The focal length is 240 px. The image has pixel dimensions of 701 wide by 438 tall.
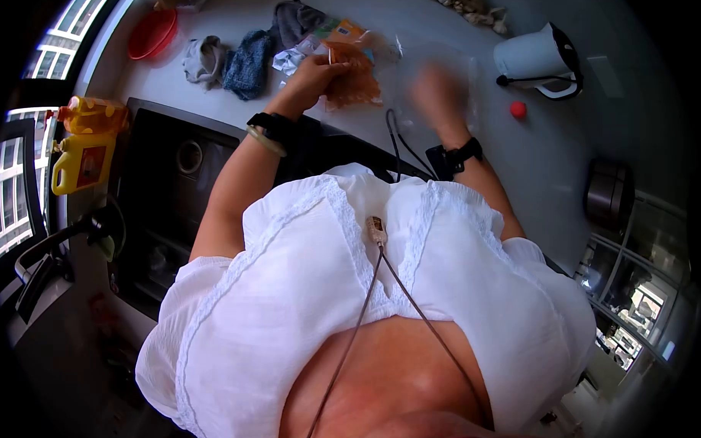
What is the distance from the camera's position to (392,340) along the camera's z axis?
0.145 metres

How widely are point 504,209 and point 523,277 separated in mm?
194

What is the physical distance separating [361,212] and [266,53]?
1.486 ft

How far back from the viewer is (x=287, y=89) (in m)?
0.283

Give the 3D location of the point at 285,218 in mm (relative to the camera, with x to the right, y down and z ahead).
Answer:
(-51, -1, 182)

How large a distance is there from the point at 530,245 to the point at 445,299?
20.3 cm

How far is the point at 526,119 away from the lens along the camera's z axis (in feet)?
1.652

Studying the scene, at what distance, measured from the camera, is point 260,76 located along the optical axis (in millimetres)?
398

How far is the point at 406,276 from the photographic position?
6.56 inches

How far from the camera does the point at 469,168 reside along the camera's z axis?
32.4 centimetres

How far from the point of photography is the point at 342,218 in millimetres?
180

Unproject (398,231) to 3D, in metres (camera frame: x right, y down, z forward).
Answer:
(0.042, 0.011, 0.203)

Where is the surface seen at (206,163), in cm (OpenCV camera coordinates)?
(-44.6, -17.6, 61.9)

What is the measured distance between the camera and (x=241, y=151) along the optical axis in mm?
286

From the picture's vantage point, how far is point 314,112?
0.443 meters
